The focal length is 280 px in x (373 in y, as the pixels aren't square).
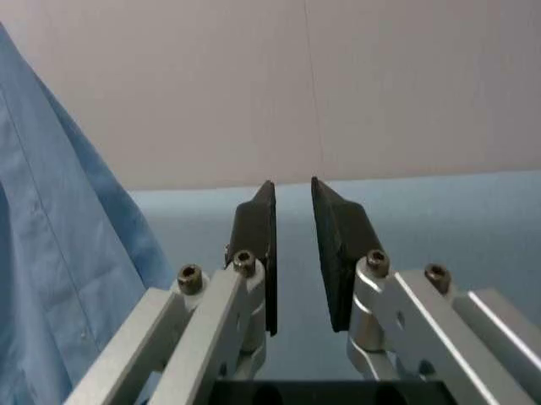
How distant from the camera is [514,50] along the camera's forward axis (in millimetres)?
400

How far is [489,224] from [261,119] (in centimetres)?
47.9

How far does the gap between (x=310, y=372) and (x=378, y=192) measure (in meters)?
0.345

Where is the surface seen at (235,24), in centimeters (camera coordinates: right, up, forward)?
(-7.7, 31.7, 64.1)

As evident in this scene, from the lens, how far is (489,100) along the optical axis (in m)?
0.430

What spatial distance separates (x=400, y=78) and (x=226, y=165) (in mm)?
468

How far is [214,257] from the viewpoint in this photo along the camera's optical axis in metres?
0.729

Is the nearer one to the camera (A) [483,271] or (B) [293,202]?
(A) [483,271]

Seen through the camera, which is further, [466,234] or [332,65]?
[332,65]

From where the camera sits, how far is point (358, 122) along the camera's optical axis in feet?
1.819

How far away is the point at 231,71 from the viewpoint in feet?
2.261

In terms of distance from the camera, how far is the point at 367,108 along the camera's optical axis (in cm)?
53.8

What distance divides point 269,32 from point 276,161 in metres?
0.223

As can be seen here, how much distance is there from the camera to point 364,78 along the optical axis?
527 mm

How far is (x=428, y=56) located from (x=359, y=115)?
0.138m

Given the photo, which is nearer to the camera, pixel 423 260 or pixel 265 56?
pixel 423 260

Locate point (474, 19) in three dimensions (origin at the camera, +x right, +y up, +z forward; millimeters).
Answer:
(317, 212, 415)

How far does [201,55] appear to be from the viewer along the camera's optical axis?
70.4 centimetres

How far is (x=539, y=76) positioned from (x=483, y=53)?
74 mm

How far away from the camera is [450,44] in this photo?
0.440 meters

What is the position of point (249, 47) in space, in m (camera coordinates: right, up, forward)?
(-0.043, 0.276, 0.644)
